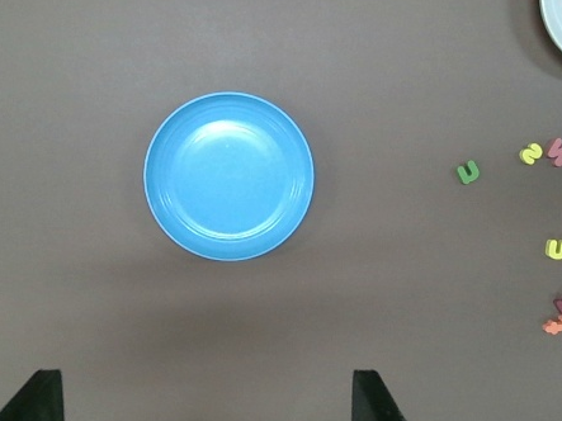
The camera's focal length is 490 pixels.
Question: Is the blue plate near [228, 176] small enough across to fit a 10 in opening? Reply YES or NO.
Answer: YES

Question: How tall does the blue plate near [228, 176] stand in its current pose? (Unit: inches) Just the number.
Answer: 0.8

